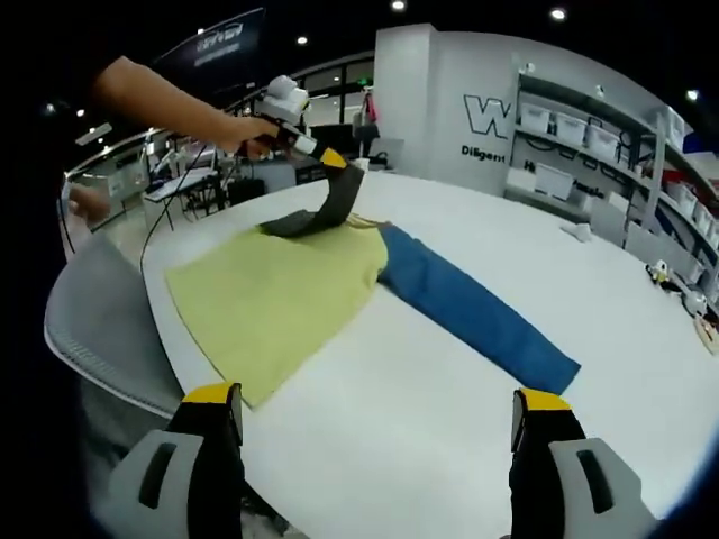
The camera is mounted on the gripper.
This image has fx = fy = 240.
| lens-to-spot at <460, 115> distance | 81 inches |
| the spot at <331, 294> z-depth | 12 inches |
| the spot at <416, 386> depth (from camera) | 8 inches |
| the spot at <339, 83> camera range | 117 inches |
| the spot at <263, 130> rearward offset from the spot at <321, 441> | 5 inches |
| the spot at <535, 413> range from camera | 3 inches |
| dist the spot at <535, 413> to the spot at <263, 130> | 17 inches |
